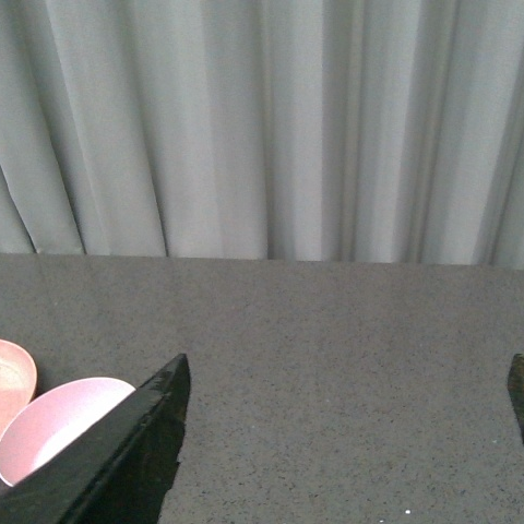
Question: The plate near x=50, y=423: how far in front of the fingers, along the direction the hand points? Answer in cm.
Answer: 21.1 cm.

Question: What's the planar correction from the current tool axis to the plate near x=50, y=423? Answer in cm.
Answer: Left 25.7 cm; down 27.3 cm.

